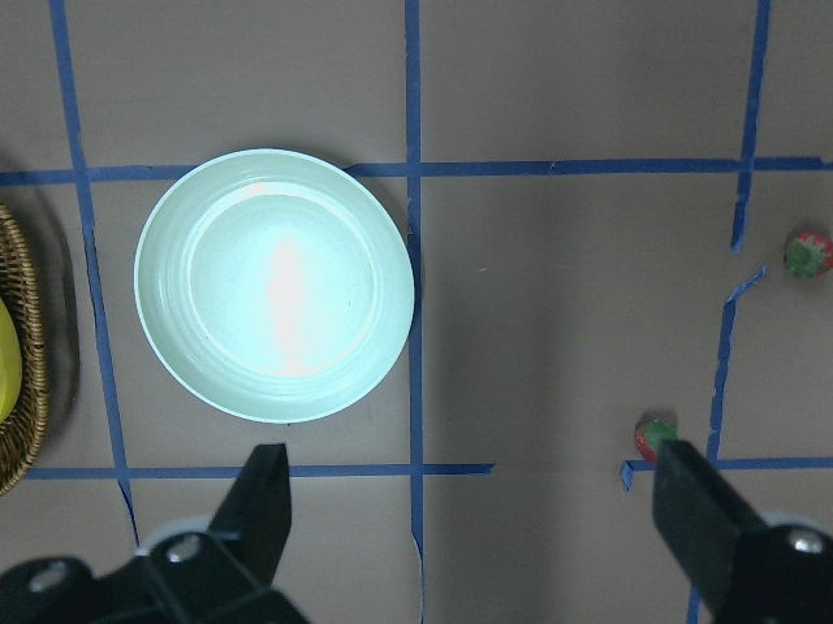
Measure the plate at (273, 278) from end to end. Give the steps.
True size ≈ 19.7 cm
Endpoints: (134, 286), (413, 286)
Apparent size = 413 − 134 = 279 px
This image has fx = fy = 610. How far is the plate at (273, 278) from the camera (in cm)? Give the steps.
Depth = focal length × true size ÷ apparent size = 610 × 19.7 ÷ 279 = 43.1 cm
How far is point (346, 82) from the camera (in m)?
0.420
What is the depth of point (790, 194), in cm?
44.3
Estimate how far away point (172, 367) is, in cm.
44.2
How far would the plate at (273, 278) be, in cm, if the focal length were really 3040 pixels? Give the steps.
Depth = focal length × true size ÷ apparent size = 3040 × 19.7 ÷ 279 = 214.7 cm
